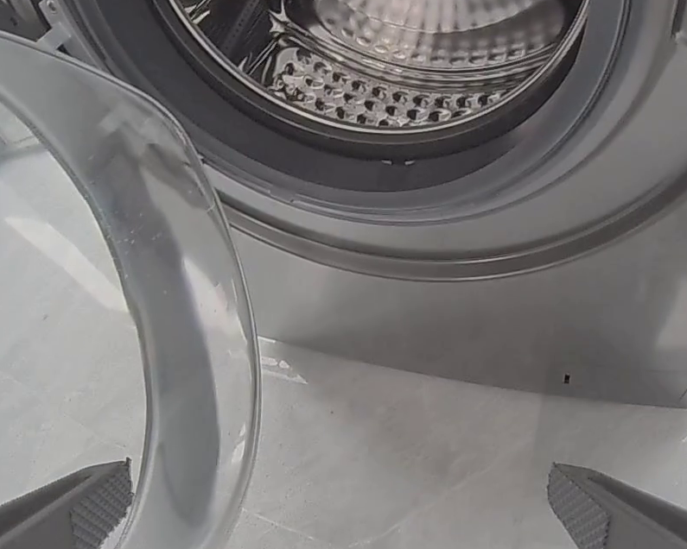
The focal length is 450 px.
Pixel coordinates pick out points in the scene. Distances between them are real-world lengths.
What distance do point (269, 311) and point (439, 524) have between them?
0.995 feet

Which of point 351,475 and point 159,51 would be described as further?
point 351,475

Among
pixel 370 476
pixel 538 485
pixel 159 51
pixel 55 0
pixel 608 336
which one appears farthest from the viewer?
pixel 370 476

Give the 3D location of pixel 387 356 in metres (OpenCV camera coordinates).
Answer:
(0.051, 0.095, 0.518)

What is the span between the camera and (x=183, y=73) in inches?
11.84

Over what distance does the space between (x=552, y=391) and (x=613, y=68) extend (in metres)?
0.36

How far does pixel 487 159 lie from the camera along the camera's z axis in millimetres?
233

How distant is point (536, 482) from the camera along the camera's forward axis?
1.404 feet

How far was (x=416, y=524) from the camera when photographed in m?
0.45

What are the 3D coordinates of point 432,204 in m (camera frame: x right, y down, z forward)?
(0.053, -0.042, 0.265)

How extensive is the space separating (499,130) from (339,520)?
43.9 centimetres

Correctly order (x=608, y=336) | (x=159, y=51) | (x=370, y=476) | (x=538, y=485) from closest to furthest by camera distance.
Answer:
(x=159, y=51) → (x=608, y=336) → (x=538, y=485) → (x=370, y=476)

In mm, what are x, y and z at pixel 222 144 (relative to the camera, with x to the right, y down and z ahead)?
(-87, -93, 310)

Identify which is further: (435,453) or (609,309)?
(435,453)

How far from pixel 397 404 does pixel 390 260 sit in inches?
10.30

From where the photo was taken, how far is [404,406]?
534 mm

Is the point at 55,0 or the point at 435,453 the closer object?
the point at 55,0

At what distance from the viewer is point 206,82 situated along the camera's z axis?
0.32m

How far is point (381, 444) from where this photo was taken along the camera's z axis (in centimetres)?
51.6

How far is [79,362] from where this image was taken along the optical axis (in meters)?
0.81

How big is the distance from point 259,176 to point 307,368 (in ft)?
1.19

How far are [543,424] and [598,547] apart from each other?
422 mm

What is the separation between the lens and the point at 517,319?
0.35 metres
